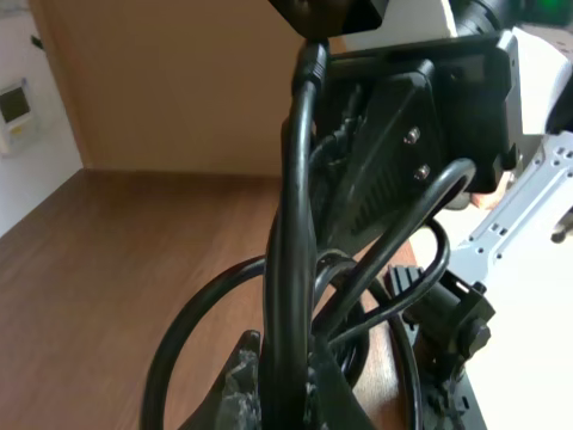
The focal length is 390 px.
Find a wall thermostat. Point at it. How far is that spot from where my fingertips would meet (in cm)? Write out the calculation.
Where the fingertips would meet: pixel (285, 353), depth ≈ 9.5 cm
Wall thermostat: pixel (6, 105), depth ≈ 75.0 cm
Forward = object depth - fingertip depth = 75.0 - 9.5 = 65.5 cm
Right of the fingertips ≈ -55.2 cm
Down from the fingertips ≈ -24.9 cm
Distance = √(forward² + right² + down²) = √(65.5² + (-55.2)² + (-24.9)²) = 89.2 cm
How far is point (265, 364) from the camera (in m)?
0.083
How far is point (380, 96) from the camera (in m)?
0.158
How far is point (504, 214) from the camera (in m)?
0.411
